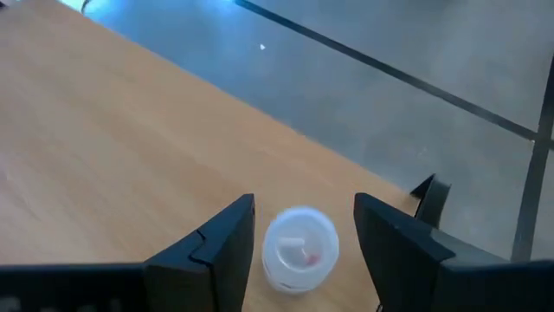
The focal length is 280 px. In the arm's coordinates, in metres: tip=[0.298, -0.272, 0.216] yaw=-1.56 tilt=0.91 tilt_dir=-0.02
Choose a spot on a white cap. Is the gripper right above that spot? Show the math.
White cap: pixel (300, 242)
Going straight down, the gripper lands at: (297, 242)
Gap right in the image ≈ 0.002 m
Gap up in the image ≈ 0.000 m
Image right, in the arm's axes = (cos(yaw), sin(yaw)) = (cos(-1.56), sin(-1.56)) = (0.011, -1.000)
Image up, in the arm's axes = (-sin(yaw), cos(yaw)) = (1.000, 0.011)
Move = gap right * image right + gap up * image up = 0.002 * (0.011, -1.000) + 0.000 * (1.000, 0.011) = (0.000, -0.002) m
Goal = tip + move = (0.298, -0.272) + (0.000, -0.002) = (0.298, -0.274) m
Length of the move = sqrt(0.000^2 + (-0.002)^2) = 0.002 m
Lined up (within 0.02 m)? 0.002 < 0.02, so yes
